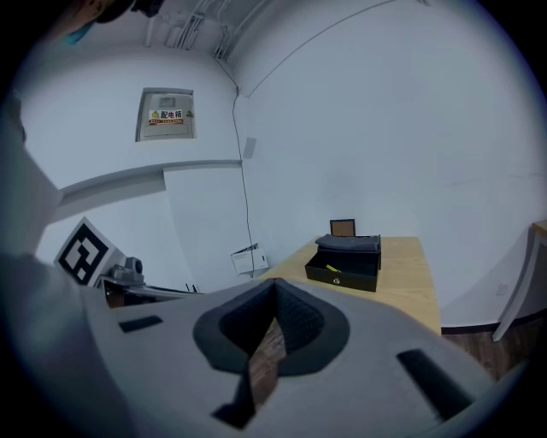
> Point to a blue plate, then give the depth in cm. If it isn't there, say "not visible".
not visible
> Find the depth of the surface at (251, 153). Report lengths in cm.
111.7 centimetres
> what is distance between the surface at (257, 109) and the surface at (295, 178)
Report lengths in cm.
74.4 centimetres
